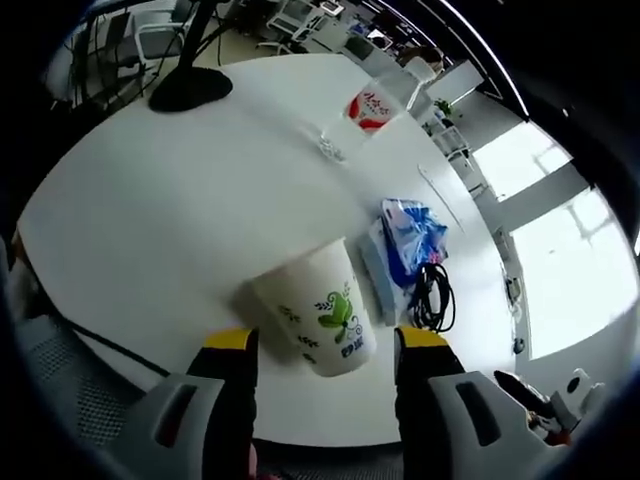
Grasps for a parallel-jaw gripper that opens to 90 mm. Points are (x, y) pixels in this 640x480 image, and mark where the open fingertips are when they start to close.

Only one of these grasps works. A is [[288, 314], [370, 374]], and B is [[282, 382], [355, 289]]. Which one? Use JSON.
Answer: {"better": "B", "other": "finger_hits_object"}

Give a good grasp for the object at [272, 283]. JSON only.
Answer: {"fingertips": [[262, 326], [320, 245]]}

